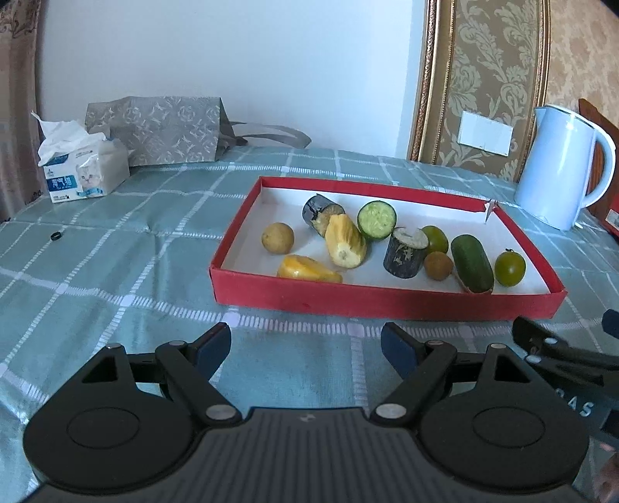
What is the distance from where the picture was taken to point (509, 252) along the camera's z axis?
0.240 m

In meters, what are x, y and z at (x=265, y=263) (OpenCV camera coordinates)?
(-0.036, 0.005, 0.252)

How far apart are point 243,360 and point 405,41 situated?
0.813 metres

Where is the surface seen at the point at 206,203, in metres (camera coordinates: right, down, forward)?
(-0.127, -0.069, 0.347)

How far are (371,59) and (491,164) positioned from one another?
0.433m

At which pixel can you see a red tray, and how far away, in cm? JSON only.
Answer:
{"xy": [348, 300], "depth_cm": 19.4}

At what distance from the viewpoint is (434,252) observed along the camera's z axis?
0.818 ft

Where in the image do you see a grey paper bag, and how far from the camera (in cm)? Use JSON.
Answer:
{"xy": [163, 132], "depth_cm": 43.4}

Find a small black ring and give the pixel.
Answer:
(57, 235)

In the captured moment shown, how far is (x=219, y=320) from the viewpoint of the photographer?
0.649 feet

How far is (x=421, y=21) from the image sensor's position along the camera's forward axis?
0.482m

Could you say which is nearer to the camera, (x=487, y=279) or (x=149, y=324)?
(x=149, y=324)

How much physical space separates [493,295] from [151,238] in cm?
32.0

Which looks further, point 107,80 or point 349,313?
point 107,80

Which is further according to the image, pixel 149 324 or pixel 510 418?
pixel 149 324

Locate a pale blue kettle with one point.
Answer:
(557, 170)

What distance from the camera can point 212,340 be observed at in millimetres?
113

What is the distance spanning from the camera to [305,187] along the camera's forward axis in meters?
0.345

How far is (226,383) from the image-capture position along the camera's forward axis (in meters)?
0.158

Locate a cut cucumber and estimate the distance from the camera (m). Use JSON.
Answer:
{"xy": [376, 219], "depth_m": 0.238}

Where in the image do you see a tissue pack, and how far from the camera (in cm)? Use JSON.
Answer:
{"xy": [83, 170], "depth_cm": 32.5}

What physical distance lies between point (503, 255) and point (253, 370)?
25.2cm

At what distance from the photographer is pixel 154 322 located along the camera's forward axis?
18.7 cm
